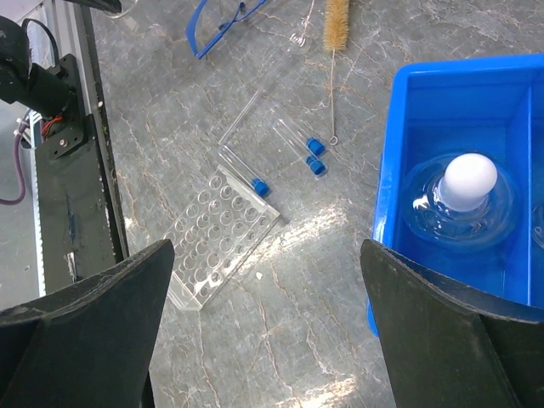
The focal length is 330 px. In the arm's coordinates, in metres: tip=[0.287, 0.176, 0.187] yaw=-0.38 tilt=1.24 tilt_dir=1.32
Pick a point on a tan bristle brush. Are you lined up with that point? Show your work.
Tan bristle brush: at (335, 36)
Going straight down, the gripper lands at: (331, 289)
Error right in the image ~ 0.026 m
Error up in the image ~ 0.269 m
Image right, in the arm's axes = (cos(yaw), sin(yaw)) = (cos(-0.38), sin(-0.38)) = (0.929, -0.371)
Image up, in the arm's axes = (-sin(yaw), cos(yaw)) = (0.371, 0.929)
Move = error right * image right + error up * image up = 0.026 * (0.929, -0.371) + 0.269 * (0.371, 0.929) = (0.124, 0.240) m
New position = tip + move = (0.287, 0.176) + (0.124, 0.240) = (0.411, 0.416) m
Distance to move = sqrt(0.124**2 + 0.240**2) = 0.270 m
Lined up (within 0.02 m)? 0.270 >= 0.02, so no
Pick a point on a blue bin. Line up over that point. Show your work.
Blue bin: at (480, 105)
Going straight down, the gripper lands at: (331, 289)
Error right in the image ~ 0.136 m
Error up in the image ~ 0.131 m
Image right, in the arm's axes = (cos(yaw), sin(yaw)) = (cos(-0.38), sin(-0.38)) = (0.929, -0.371)
Image up, in the arm's axes = (-sin(yaw), cos(yaw)) = (0.371, 0.929)
Move = error right * image right + error up * image up = 0.136 * (0.929, -0.371) + 0.131 * (0.371, 0.929) = (0.175, 0.071) m
New position = tip + move = (0.287, 0.176) + (0.175, 0.071) = (0.462, 0.247) m
Distance to move = sqrt(0.175**2 + 0.071**2) = 0.189 m
Lined up before the move (within 0.02 m)? 0.189 >= 0.02, so no
